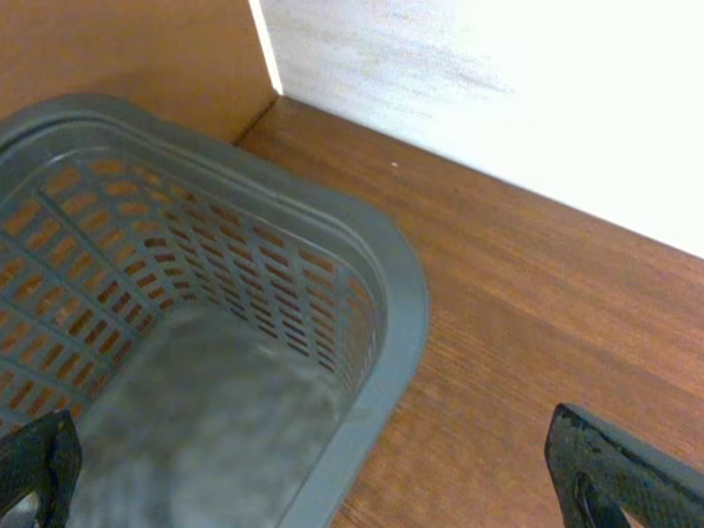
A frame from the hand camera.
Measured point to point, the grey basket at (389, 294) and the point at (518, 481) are 32 centimeters apart.
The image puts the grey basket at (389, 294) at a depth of 21 centimeters.
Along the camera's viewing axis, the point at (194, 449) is 45 centimeters out.
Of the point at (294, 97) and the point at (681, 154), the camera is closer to the point at (681, 154).
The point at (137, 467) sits 44 centimeters from the camera.
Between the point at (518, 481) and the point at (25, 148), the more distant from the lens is the point at (518, 481).
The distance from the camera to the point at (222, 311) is 51 centimeters.
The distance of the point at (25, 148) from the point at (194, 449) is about 30 centimeters.
